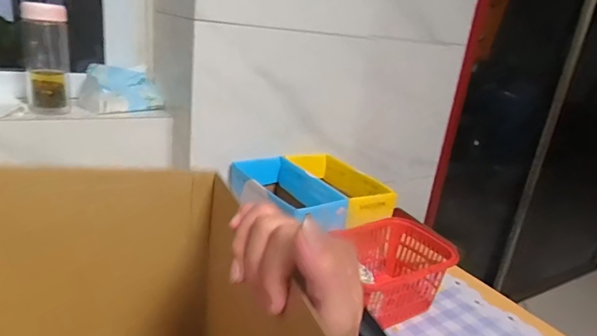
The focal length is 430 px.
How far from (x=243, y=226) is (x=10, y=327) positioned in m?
0.253

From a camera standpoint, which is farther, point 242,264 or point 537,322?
point 537,322

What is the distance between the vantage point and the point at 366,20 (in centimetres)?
101.5

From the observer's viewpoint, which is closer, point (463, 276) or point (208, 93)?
point (208, 93)

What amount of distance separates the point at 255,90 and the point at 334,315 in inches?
25.47

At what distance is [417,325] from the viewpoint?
69.0cm

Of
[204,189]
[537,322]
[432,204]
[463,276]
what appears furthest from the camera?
[432,204]

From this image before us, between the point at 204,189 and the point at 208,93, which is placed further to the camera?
the point at 208,93

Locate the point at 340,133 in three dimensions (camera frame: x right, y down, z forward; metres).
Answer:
(0.113, -0.092, 1.166)

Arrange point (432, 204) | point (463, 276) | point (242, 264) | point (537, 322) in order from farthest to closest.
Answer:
point (432, 204) > point (463, 276) > point (537, 322) > point (242, 264)

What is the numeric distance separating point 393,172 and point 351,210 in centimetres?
54.8

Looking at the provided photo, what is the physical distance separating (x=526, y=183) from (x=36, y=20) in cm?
193.0

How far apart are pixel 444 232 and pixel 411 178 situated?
3.026ft

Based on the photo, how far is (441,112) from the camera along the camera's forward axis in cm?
122.6

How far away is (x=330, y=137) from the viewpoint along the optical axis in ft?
3.822

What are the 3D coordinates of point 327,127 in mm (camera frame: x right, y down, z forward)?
(75, -105, 1112)

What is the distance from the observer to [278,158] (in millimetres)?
883

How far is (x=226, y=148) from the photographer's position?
32.25 inches

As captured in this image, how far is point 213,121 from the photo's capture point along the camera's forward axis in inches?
30.94

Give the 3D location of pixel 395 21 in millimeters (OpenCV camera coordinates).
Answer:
(241, -366, 1082)

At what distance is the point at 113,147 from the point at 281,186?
0.328m

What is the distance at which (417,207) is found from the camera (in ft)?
4.346

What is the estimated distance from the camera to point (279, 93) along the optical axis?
847 mm
